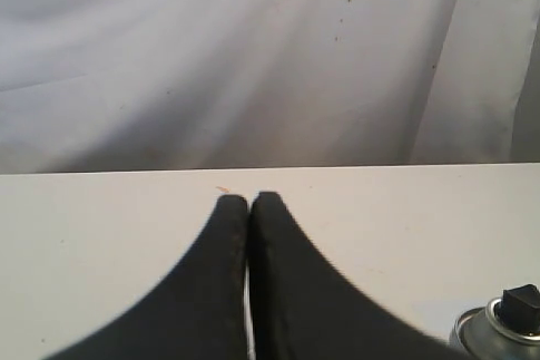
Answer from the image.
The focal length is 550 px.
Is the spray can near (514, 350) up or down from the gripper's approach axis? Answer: down
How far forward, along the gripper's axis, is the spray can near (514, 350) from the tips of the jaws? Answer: 16.3 centimetres
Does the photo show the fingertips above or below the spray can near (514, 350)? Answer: above
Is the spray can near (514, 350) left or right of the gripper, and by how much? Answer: right: 16.2 centimetres
